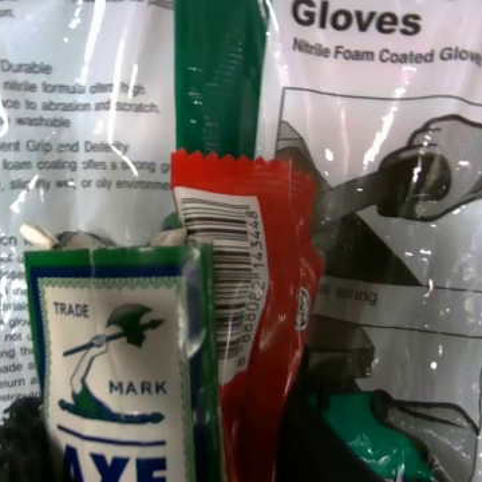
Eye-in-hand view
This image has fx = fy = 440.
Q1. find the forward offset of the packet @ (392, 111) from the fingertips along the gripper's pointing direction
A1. 1.0 inches

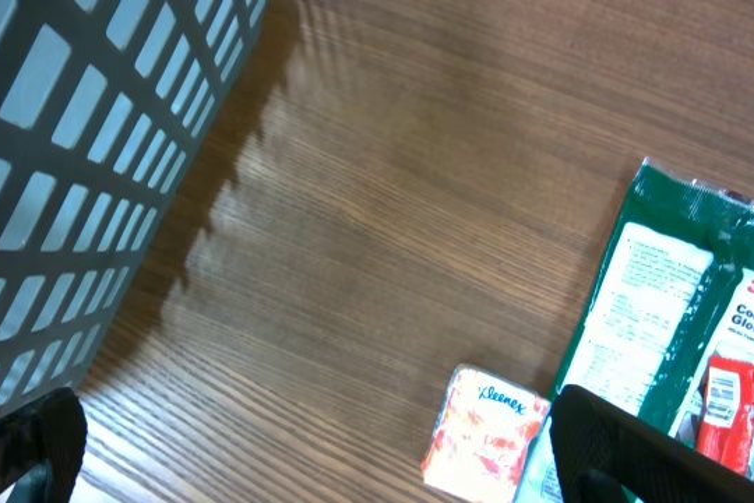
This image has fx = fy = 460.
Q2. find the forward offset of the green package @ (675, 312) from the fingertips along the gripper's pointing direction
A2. 6.4 inches

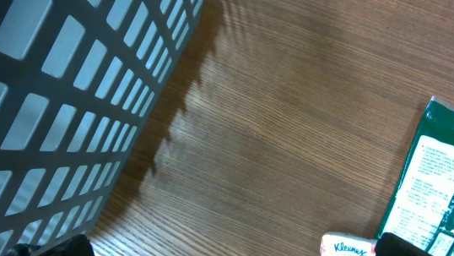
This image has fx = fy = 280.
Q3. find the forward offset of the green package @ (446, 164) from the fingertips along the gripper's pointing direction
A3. 6.9 inches

